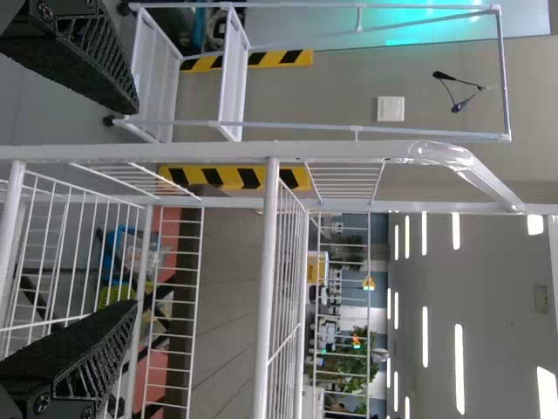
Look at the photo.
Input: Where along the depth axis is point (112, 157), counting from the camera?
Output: 0.33 m or so.
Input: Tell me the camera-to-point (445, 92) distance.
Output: Looks like 1.54 m.
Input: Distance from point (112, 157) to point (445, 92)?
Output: Approximately 1.59 m.
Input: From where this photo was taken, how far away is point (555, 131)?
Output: Roughly 1.41 m.
